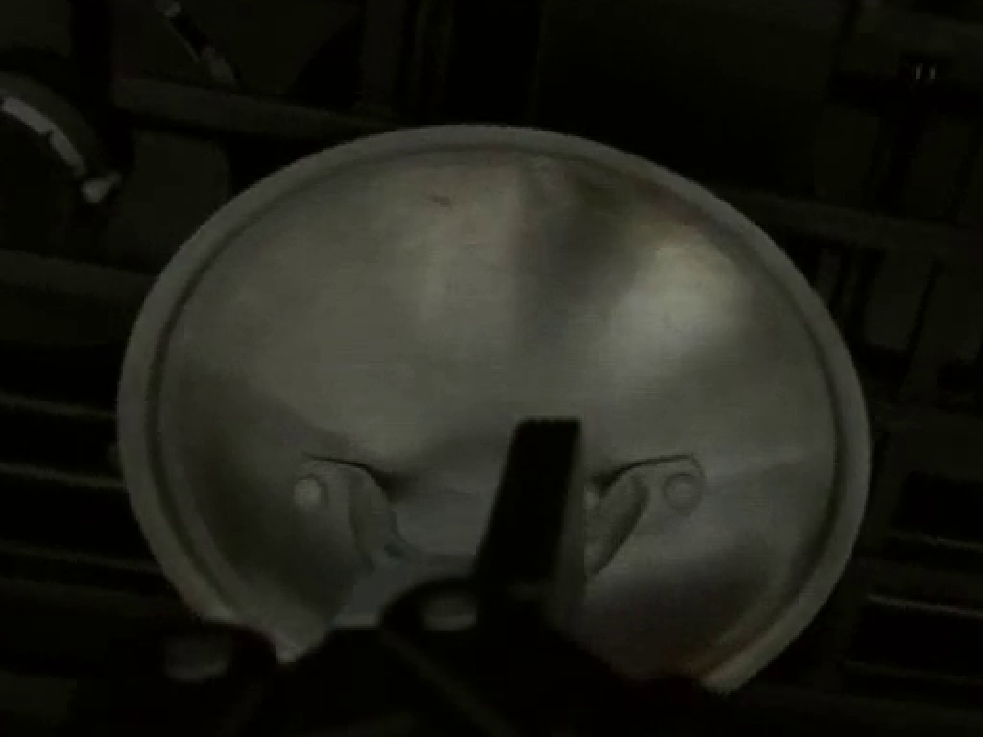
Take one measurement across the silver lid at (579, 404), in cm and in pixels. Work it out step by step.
Physical size ≈ 19.1 cm
Edge pixels: (122, 372), (864, 425)
Size in the image = √((864 − 122)² + (425 − 372)²) = 744 px
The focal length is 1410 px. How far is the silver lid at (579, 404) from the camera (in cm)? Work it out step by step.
Distance from the camera = focal length × physical size / size in the image = 1410 × 19.1 / 744 = 36.2 cm
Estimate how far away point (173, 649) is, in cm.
10.7
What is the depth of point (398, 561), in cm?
34.8
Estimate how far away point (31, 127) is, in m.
0.377
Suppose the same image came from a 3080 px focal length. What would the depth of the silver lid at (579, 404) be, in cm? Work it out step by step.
Distance from the camera = focal length × physical size / size in the image = 3080 × 19.1 / 744 = 79.1 cm
